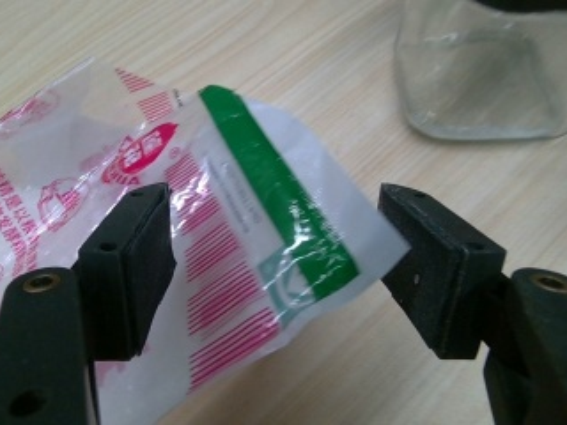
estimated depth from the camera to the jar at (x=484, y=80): 196 millimetres
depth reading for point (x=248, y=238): 96 millimetres
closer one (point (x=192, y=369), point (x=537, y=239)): point (x=192, y=369)
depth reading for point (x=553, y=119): 186 millimetres
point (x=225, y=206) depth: 102 millimetres
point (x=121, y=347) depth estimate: 69 millimetres
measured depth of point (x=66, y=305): 58 millimetres
